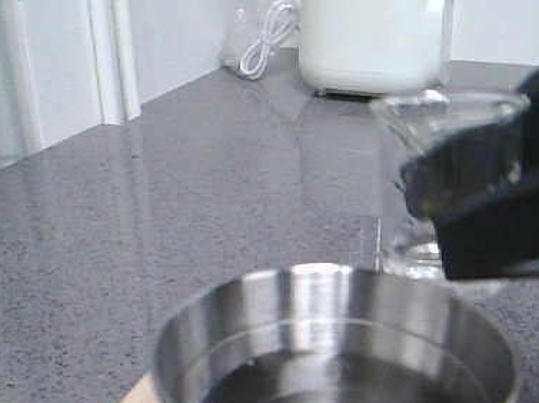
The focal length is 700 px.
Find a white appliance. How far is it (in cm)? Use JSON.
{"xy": [375, 22], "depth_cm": 94.4}
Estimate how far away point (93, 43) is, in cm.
80.8
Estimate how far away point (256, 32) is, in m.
1.143
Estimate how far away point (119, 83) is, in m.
0.852
